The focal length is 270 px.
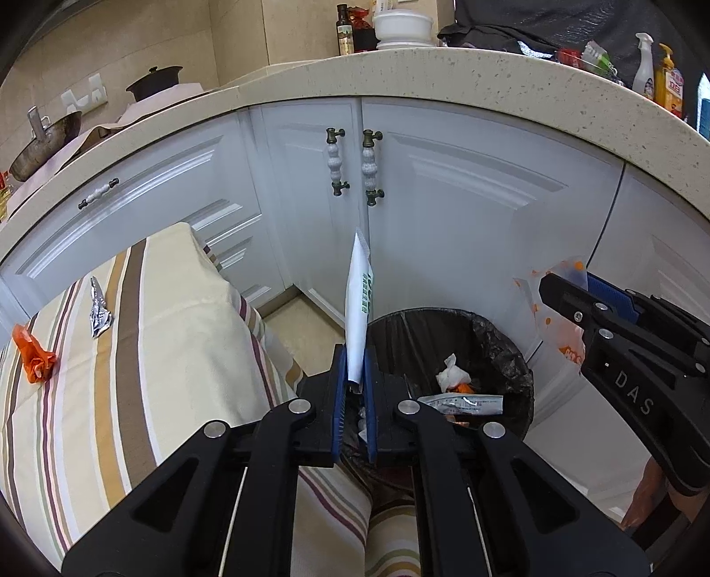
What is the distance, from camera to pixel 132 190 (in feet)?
1.460

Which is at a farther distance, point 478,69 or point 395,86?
point 395,86

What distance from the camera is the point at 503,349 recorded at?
337 millimetres

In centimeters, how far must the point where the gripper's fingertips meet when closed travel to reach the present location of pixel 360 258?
5.2

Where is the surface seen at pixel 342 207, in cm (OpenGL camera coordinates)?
(-2.5, 14.8, -49.9)

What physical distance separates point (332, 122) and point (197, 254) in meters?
0.291

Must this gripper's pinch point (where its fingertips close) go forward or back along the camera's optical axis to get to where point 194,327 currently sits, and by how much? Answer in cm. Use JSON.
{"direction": "forward", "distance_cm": 5.5}

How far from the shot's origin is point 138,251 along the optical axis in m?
0.292

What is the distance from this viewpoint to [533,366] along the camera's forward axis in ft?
1.113

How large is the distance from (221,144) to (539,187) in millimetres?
668

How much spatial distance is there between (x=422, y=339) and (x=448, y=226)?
17.6 cm

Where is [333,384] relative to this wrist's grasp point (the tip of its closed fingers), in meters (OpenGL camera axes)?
(-0.008, 0.000, 0.036)

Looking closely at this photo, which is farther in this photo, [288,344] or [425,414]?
[288,344]

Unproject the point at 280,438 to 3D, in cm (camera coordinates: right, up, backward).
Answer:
(-2.1, -4.1, -6.5)

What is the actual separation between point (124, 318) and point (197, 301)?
93 millimetres

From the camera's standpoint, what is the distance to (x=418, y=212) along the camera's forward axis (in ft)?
1.217

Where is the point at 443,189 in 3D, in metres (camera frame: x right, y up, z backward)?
(0.110, 0.123, -0.319)

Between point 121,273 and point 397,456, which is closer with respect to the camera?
point 397,456

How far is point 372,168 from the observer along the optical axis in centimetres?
35.6

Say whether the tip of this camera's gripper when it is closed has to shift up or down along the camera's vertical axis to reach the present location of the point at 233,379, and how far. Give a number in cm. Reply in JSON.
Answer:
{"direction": "down", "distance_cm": 2.7}

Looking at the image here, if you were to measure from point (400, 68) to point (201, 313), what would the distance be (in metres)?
0.311

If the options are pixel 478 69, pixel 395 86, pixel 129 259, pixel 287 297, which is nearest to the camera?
pixel 478 69

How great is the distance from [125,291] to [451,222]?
1.348 ft

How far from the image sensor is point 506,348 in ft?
1.104

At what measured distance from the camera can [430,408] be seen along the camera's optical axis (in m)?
0.079

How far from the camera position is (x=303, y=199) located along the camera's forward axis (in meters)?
0.588

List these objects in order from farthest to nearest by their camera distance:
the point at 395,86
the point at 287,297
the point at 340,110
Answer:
the point at 287,297
the point at 340,110
the point at 395,86
